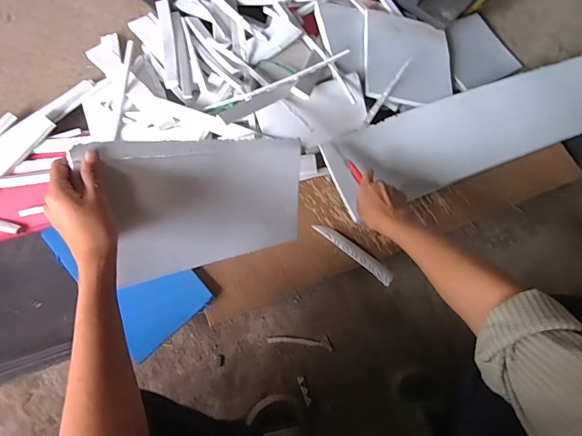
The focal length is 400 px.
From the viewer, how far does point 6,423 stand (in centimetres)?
63.5

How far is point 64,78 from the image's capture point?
33.01 inches

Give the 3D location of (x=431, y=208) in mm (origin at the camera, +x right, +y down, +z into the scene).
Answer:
(245, -17, 702)

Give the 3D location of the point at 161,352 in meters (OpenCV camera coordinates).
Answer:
(-0.224, 0.232, 0.683)

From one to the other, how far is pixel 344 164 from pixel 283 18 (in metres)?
0.308

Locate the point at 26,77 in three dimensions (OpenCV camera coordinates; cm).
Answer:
(-56.2, -29.8, 83.6)

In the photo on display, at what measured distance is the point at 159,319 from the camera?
619 millimetres

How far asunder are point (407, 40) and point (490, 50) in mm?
251

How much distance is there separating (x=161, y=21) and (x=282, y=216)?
574mm

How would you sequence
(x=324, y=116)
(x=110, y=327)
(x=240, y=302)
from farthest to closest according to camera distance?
(x=324, y=116) → (x=240, y=302) → (x=110, y=327)

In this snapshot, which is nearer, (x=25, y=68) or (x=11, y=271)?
(x=11, y=271)

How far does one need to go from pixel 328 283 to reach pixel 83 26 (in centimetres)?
78.3

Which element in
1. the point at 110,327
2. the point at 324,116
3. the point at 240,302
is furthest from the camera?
the point at 324,116

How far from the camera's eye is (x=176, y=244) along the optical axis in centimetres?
49.2

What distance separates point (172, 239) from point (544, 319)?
38.8 cm

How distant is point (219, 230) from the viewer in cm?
52.4

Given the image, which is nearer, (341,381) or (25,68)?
(341,381)

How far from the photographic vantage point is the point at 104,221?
37.7 cm

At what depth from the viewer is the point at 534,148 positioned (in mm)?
736

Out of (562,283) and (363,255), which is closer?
(363,255)

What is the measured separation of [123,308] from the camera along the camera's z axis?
601mm

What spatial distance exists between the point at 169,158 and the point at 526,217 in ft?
2.225

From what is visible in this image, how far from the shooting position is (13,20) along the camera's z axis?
2.878ft
